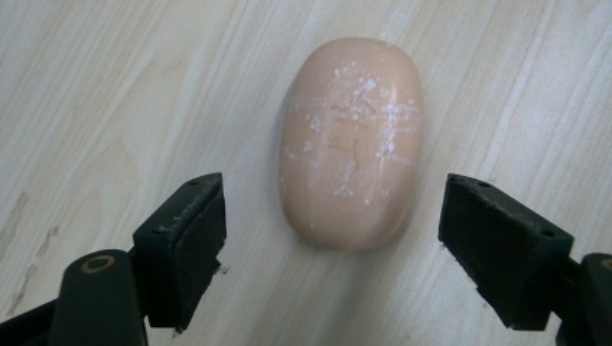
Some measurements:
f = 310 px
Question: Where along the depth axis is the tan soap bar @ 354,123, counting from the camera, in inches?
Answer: It's 4.9 inches away.

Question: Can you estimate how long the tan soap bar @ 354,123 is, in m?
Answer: Approximately 0.090 metres.

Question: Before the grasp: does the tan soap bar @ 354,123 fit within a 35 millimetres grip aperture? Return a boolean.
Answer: false

